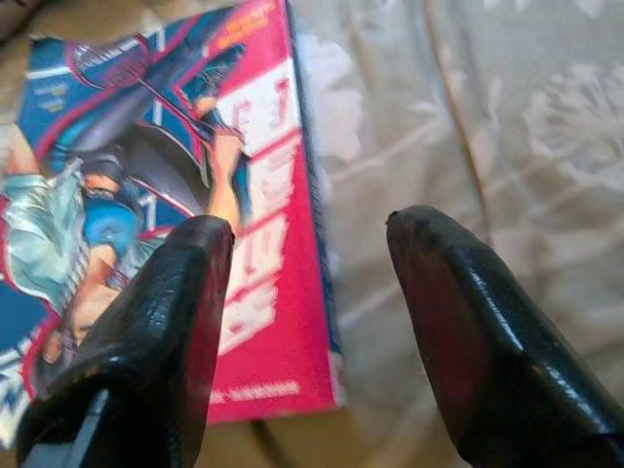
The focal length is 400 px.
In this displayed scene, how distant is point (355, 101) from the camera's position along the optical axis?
176 mm

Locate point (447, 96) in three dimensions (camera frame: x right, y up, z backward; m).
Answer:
(0.059, 0.057, -0.166)

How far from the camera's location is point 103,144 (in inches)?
7.44

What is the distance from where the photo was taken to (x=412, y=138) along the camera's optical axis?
0.527 ft

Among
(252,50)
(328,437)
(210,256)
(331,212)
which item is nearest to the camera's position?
(210,256)

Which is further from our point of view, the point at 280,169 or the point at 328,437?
the point at 280,169

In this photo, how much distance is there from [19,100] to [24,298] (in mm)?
119

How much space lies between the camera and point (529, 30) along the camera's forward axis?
170mm

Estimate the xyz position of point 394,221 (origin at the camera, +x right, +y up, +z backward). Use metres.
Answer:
(0.023, 0.002, -0.106)

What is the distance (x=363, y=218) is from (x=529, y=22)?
119 millimetres

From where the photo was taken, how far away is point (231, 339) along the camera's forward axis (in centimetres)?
13.5

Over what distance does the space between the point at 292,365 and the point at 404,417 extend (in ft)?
0.13

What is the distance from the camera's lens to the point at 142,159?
180mm

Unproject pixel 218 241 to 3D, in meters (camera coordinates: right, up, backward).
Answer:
(-0.020, -0.002, -0.087)

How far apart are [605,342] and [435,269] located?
0.09 meters

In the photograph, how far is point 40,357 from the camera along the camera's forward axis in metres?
0.15

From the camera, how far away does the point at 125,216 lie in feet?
0.55

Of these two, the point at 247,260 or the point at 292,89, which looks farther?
the point at 292,89

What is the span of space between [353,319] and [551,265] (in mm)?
68

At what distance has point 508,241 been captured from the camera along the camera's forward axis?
13.4cm

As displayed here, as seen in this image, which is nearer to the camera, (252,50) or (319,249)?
(319,249)

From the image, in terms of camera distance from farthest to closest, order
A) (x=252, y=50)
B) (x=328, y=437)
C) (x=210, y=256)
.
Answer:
(x=252, y=50)
(x=328, y=437)
(x=210, y=256)

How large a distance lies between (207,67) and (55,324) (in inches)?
5.35
